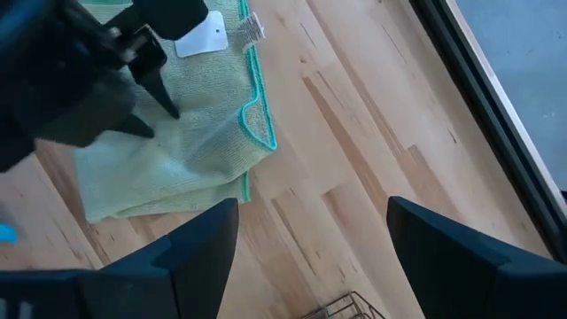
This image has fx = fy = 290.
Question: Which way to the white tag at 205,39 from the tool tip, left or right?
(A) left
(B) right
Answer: A

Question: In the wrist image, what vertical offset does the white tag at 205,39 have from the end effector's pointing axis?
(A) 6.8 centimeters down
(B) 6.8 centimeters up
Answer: B

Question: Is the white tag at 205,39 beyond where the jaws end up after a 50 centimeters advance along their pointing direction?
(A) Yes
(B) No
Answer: B

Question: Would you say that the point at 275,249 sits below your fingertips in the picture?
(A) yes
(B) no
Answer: A

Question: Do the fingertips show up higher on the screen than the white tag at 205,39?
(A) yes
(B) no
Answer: B

